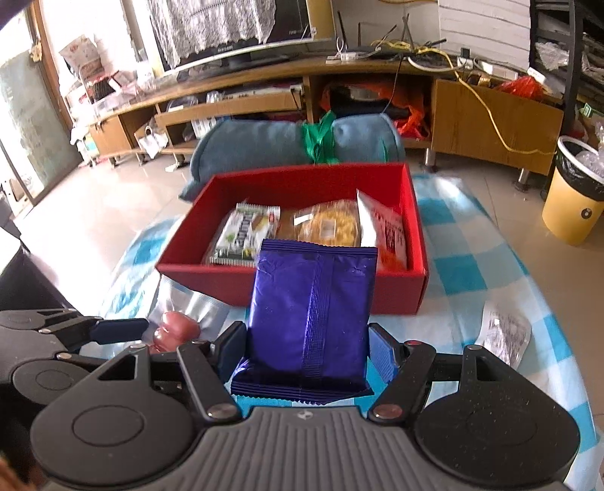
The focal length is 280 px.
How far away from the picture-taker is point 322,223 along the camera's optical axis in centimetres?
31.3

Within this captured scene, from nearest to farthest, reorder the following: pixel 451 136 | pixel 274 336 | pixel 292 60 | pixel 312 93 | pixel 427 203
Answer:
1. pixel 274 336
2. pixel 427 203
3. pixel 451 136
4. pixel 312 93
5. pixel 292 60

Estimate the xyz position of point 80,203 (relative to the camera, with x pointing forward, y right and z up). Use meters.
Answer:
(1.314, -1.400, 0.367)

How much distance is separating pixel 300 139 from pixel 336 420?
45.7cm

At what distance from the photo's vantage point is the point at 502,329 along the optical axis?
21.9 cm

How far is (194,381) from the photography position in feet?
0.22

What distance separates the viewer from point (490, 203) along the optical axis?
75.5cm

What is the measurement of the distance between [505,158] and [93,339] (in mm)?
990

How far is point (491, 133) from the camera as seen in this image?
0.62 meters

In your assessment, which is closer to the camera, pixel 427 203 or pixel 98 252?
pixel 427 203

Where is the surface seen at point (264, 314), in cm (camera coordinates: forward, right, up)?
(14.1, -2.1, -2.6)

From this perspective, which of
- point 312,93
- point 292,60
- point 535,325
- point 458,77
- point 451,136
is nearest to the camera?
point 535,325

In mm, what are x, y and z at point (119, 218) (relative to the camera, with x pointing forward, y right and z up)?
(1048, -822, 195)

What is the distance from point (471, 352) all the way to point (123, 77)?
1.93 meters

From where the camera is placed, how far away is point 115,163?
1.49 metres

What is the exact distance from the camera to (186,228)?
13.09 inches

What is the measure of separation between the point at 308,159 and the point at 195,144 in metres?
0.88

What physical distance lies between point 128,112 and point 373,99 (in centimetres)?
125.3

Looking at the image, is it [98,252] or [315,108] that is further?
[98,252]

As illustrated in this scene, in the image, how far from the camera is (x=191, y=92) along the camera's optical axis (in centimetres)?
83.7

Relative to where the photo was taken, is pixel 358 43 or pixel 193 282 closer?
pixel 193 282

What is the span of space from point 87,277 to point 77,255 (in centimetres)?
23.9

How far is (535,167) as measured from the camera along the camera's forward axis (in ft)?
2.03
